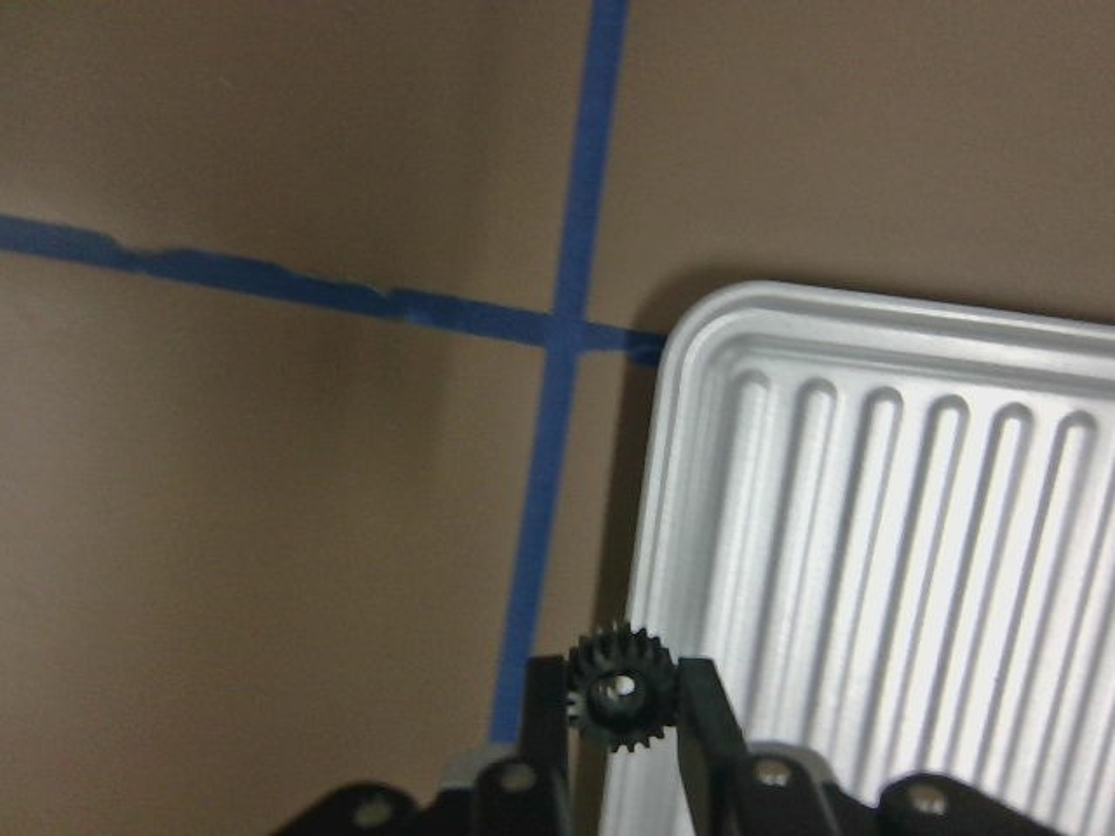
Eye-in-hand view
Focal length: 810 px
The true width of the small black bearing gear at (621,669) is 0.020 m.
